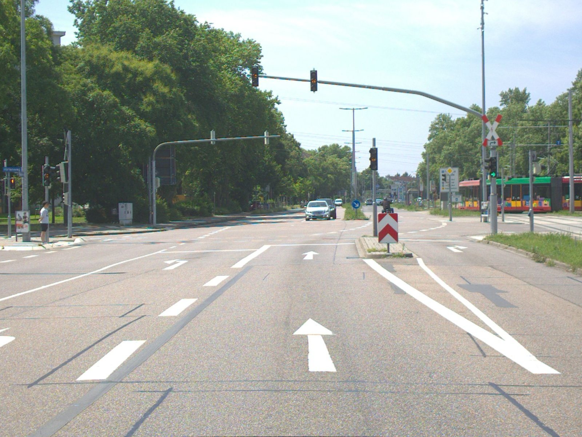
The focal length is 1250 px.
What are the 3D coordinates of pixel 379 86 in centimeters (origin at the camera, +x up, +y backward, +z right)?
(511, -4872, 348)

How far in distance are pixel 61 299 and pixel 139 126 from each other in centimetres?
5776

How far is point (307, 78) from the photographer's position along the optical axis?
48880 mm

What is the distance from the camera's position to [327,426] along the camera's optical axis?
8.56m

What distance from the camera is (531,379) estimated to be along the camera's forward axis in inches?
431

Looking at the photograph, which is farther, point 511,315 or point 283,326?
point 511,315

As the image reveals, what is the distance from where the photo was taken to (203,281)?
2424cm

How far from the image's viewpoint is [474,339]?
14.0 meters

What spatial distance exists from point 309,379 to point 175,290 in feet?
37.2

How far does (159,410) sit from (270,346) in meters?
4.02

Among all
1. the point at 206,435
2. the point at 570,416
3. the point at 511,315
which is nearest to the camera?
the point at 206,435

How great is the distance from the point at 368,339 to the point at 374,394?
3.89 m

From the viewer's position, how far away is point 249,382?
1056cm

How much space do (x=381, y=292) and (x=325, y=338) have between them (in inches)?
277

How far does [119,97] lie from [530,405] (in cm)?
7013

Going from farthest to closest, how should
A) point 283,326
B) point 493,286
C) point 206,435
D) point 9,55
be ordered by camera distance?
point 9,55
point 493,286
point 283,326
point 206,435

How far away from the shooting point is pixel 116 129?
254 feet

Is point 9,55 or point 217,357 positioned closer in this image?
point 217,357

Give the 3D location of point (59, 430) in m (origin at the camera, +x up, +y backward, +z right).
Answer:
(-1.42, -8.43, -1.56)

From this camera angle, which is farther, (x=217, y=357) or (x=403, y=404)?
(x=217, y=357)

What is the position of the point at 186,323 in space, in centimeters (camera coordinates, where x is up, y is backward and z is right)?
(-132, -1571, -131)

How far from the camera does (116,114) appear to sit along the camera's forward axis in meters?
77.7

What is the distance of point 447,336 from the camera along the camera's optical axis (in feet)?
46.7
